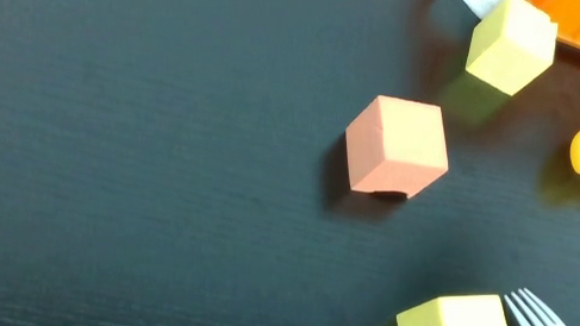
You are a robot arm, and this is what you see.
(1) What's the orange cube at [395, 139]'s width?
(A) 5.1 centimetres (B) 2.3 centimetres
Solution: A
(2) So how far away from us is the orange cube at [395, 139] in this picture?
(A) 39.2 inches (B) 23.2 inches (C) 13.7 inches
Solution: C
